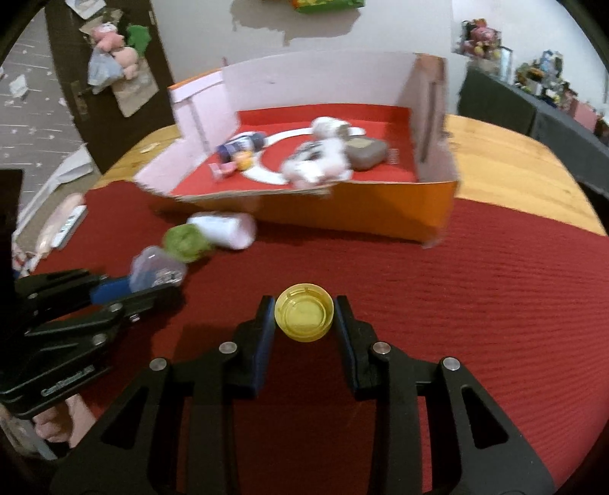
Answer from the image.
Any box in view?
yes

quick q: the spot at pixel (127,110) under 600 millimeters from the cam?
no

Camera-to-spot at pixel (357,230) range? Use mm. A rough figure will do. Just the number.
158

